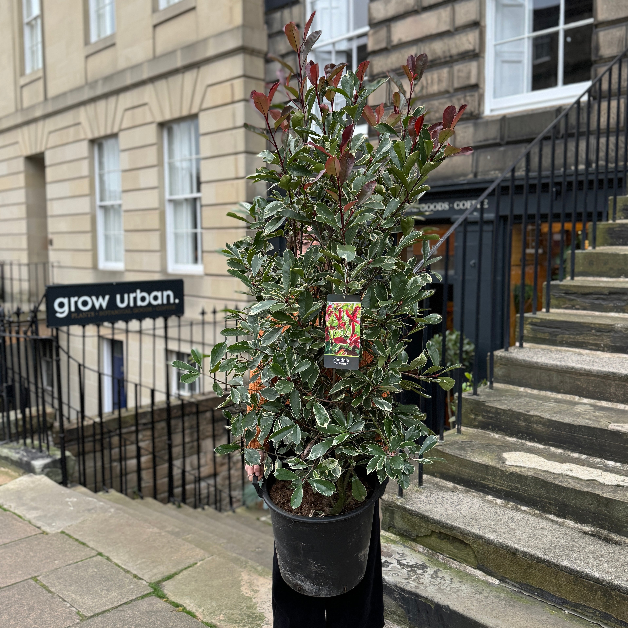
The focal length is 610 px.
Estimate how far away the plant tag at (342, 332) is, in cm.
212.3
